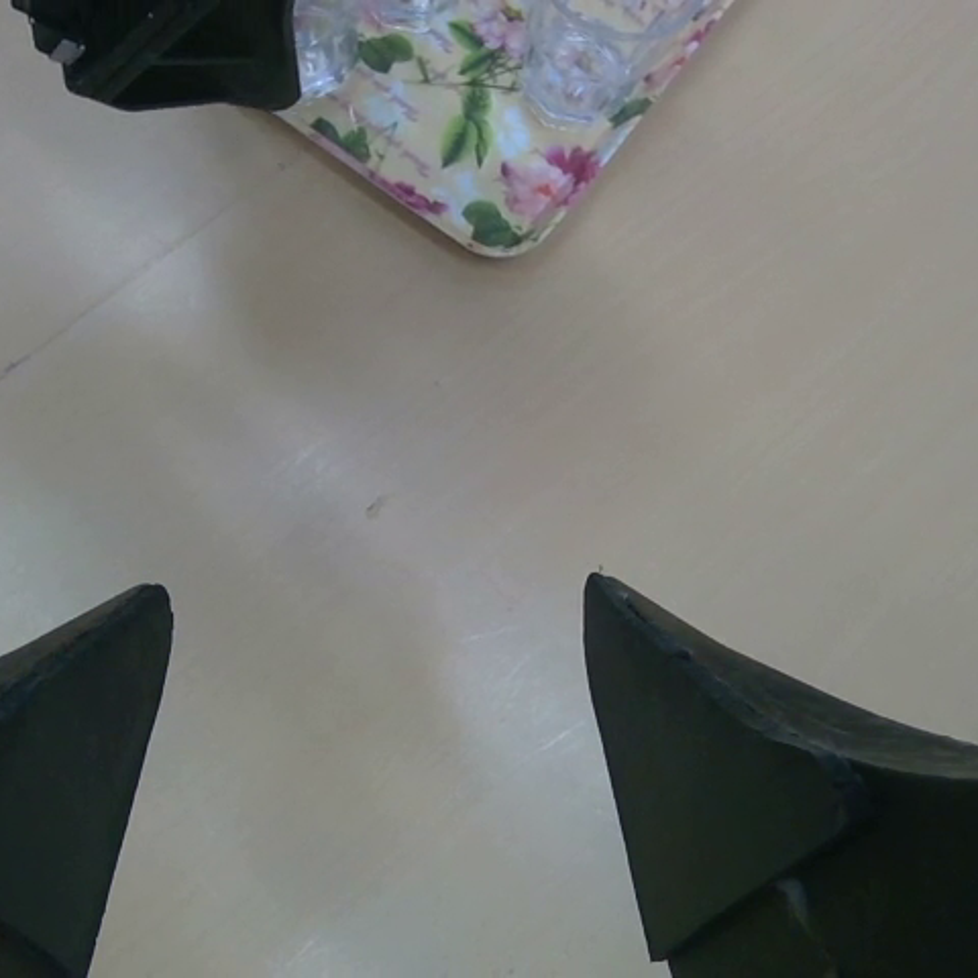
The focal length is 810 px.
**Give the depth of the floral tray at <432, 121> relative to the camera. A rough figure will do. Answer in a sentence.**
The distance from the camera to the floral tray at <432, 121> is 34 cm.

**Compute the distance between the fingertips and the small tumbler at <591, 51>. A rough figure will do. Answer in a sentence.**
The distance separating the small tumbler at <591, 51> from the fingertips is 31 cm.

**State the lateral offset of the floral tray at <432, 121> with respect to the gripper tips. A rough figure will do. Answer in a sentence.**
The lateral shift required before the jaws line up with the floral tray at <432, 121> is 2 cm to the right.

